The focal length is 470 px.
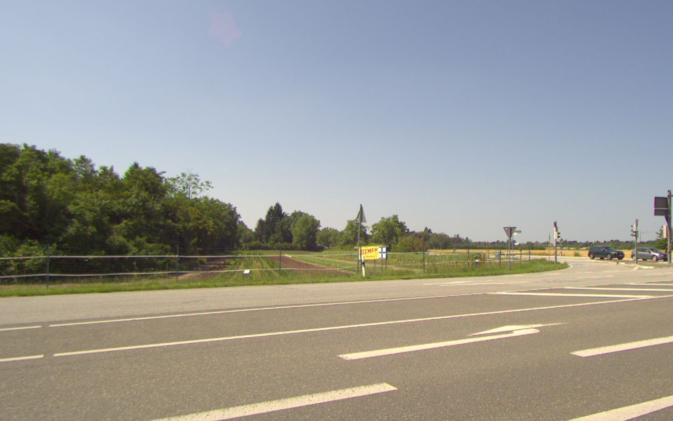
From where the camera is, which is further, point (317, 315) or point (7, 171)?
point (7, 171)

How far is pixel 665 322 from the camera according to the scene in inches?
314

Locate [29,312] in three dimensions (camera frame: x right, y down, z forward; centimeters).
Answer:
(-549, 178, 875)

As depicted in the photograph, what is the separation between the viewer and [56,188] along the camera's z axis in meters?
38.8

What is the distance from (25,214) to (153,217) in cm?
1619

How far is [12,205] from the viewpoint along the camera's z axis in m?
38.8

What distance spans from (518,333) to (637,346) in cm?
163

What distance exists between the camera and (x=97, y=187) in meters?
43.2

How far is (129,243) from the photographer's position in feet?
136

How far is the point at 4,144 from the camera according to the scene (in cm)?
4010

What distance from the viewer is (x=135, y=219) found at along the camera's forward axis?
163 ft

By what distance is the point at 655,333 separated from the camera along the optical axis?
23.3ft

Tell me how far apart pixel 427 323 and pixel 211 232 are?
2781 inches

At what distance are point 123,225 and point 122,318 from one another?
40707 millimetres

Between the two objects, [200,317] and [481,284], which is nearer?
[200,317]

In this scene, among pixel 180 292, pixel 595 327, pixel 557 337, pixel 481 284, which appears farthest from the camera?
pixel 481 284

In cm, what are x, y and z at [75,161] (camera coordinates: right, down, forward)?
(-2493, -441, 4735)

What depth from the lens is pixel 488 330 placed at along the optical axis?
23.8 ft

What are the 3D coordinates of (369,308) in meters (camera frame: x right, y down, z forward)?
(0.66, 1.89, 9.31)

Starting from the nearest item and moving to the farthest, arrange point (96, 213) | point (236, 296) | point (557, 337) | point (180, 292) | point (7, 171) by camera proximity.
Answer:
1. point (557, 337)
2. point (236, 296)
3. point (180, 292)
4. point (7, 171)
5. point (96, 213)

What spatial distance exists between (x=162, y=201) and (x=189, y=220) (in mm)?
7981

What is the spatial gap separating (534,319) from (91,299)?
947 centimetres

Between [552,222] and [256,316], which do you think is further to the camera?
[552,222]
